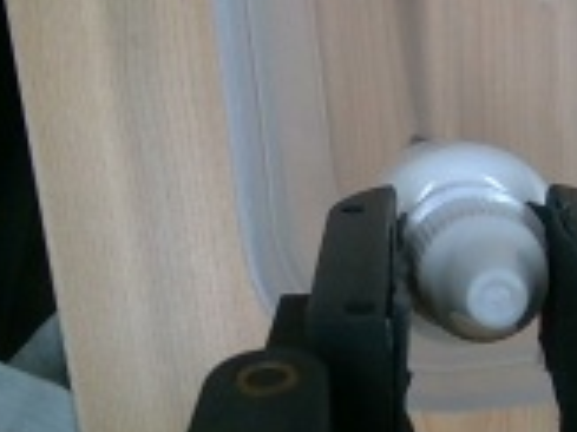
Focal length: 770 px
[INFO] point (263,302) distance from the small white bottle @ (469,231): 14.9 cm.
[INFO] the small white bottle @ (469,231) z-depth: 9.4 cm.
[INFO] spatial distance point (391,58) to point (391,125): 2.0 cm.
